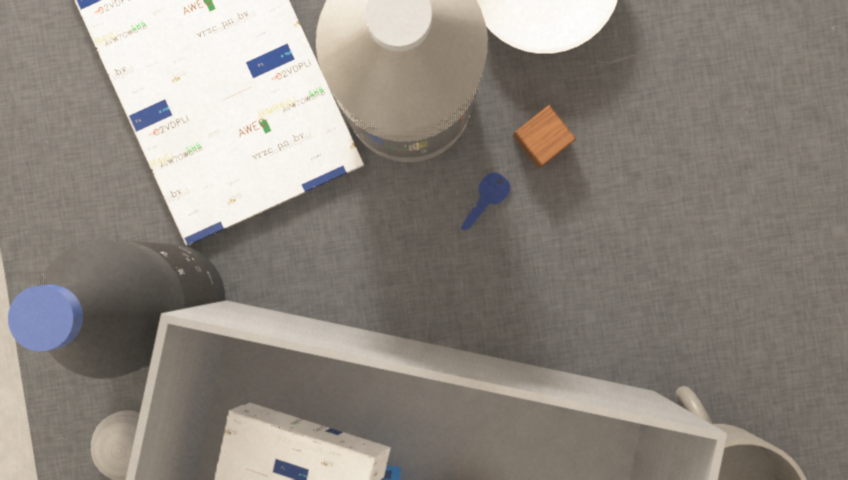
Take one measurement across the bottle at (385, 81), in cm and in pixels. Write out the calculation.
Physical span ~ 7.8 cm
Edges: (325, 81), (479, 81)
Span in the image = 479 - 325 = 154 px
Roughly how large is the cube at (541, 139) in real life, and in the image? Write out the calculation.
Physical span ~ 3.2 cm
Edges: (525, 152), (562, 122)
Span in the image = sqrt((562 - 525)**2 + (152 - 122)**2) = 48 px
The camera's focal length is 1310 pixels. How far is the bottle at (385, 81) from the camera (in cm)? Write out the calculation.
Distance from the camera = focal length * physical span / span in the image = 1310 * 7.8 / 154 = 66.4 cm
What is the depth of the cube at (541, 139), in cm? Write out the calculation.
Distance from the camera = focal length * physical span / span in the image = 1310 * 3.2 / 48 = 87.3 cm
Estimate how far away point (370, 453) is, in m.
0.749
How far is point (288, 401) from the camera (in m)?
0.894
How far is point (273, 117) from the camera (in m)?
0.889
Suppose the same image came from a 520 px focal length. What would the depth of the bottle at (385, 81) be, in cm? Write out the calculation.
Distance from the camera = focal length * physical span / span in the image = 520 * 7.8 / 154 = 26.3 cm
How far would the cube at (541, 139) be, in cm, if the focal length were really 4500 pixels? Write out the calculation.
Distance from the camera = focal length * physical span / span in the image = 4500 * 3.2 / 48 = 300.0 cm
